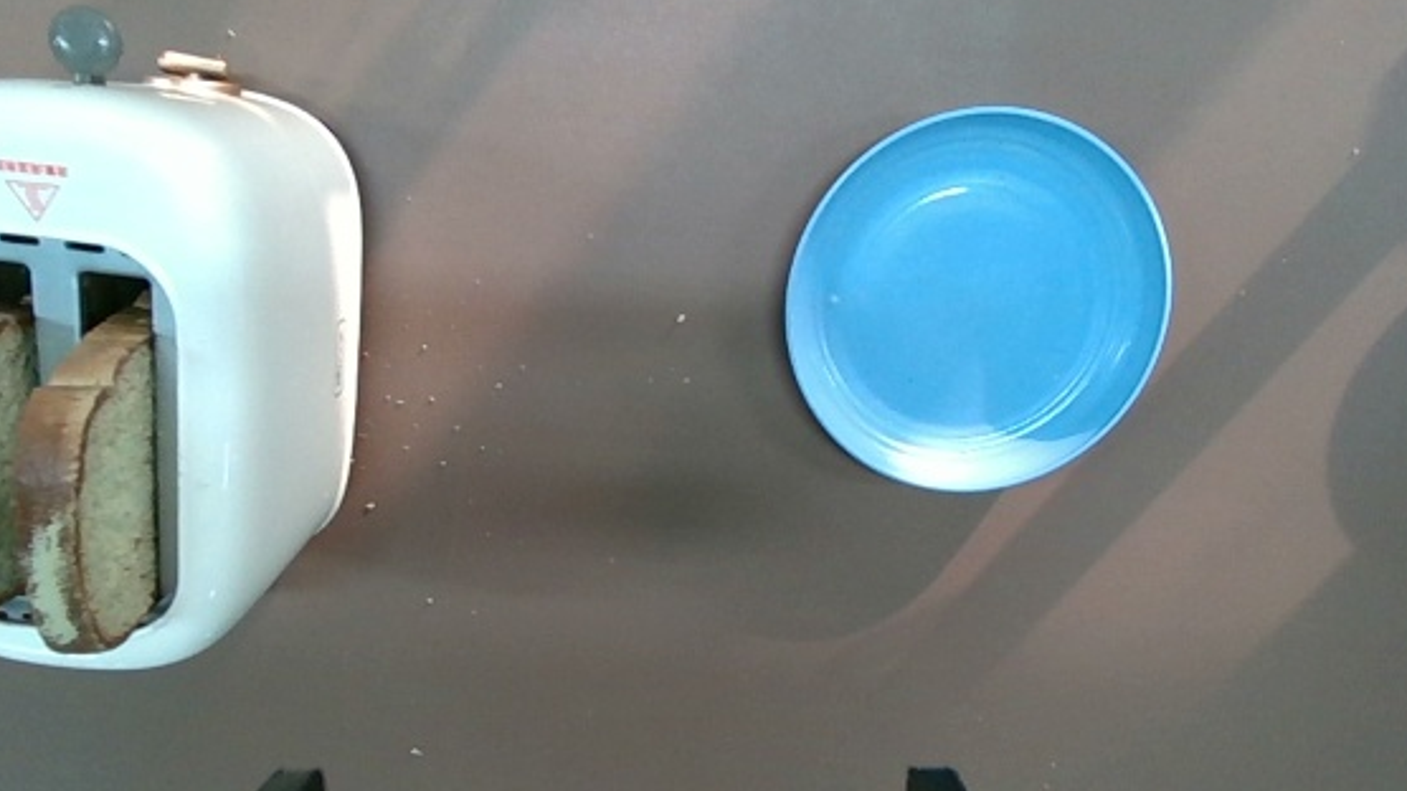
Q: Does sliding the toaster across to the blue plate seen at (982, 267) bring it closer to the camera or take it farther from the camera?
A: farther
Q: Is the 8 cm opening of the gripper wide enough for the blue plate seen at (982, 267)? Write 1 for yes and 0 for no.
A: 0
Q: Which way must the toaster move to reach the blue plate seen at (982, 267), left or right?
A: right
